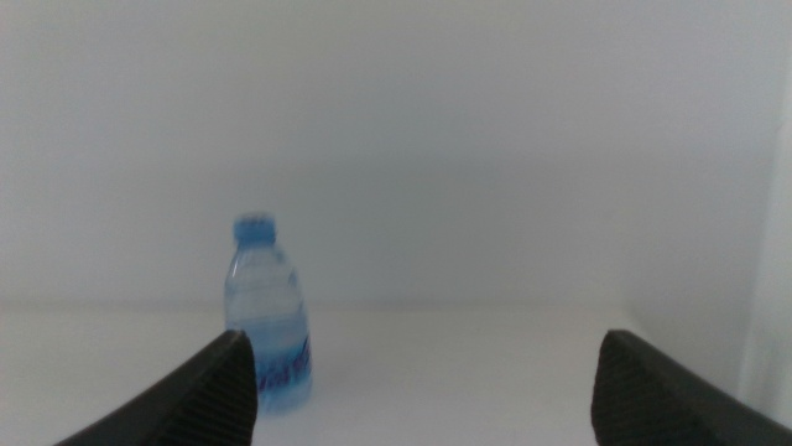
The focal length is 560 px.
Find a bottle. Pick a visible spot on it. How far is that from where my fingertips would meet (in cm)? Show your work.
Where the fingertips would meet: pixel (422, 376), depth ≈ 11.9 cm
Bottle: pixel (281, 363), depth ≈ 44.2 cm
Ahead = object depth - fingertip depth = 44.2 - 11.9 = 32.3 cm
Right of the fingertips ≈ -9.1 cm
Down from the fingertips ≈ 7.6 cm
Distance = √(ahead² + right² + down²) = √(32.3² + (-9.1)² + 7.6²) = 34.4 cm
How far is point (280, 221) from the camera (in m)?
0.630
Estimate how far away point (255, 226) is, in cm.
41.0
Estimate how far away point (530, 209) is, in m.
0.606
